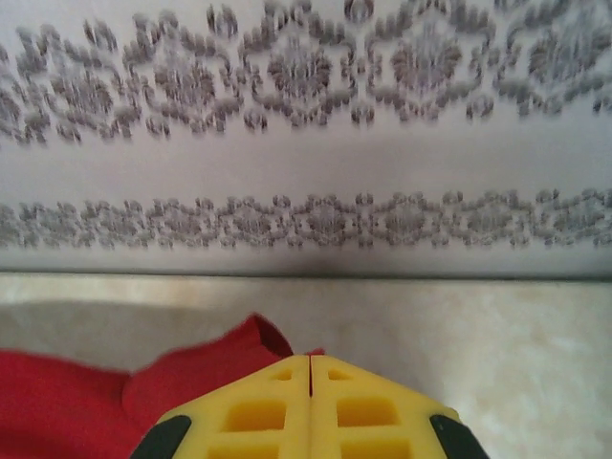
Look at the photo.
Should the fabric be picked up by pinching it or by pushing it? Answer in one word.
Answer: Pinching
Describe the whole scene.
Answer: A yellow gripper with its fingers together points toward a pale, mottled surface, with a piece of red fabric to the left. Behind it is a light backdrop with two bands of dark, ornate patterning.
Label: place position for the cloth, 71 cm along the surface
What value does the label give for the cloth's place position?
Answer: The label gives 71 cm along the surface.
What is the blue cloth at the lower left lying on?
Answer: The cloth at the lower left is red, not blue, and it is lying on a pale, mottled surface.
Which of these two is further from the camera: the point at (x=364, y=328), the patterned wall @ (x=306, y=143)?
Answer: point at (x=364, y=328)
